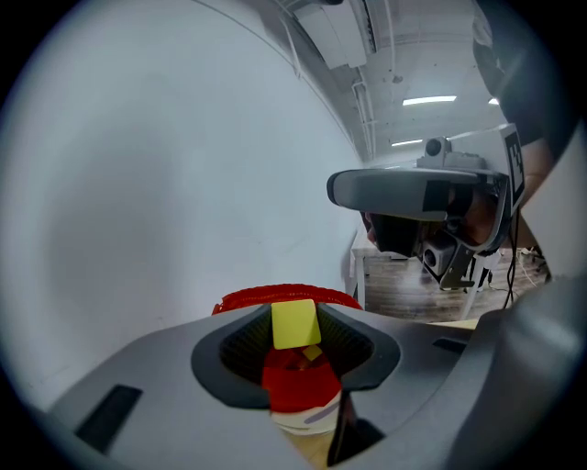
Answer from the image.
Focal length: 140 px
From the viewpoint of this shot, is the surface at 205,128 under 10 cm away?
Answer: no
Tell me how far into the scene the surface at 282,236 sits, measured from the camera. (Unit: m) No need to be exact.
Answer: Looks like 0.46 m.
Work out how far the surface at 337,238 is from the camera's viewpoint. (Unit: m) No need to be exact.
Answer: Looks like 0.99 m.
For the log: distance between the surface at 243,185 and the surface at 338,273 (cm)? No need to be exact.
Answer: Just about 92 cm.
